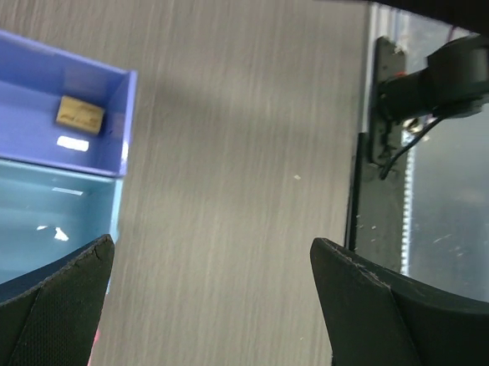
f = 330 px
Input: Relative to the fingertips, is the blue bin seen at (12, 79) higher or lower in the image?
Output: Higher
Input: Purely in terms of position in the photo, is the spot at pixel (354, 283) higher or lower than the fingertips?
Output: Lower
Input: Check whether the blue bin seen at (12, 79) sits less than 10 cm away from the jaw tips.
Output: No
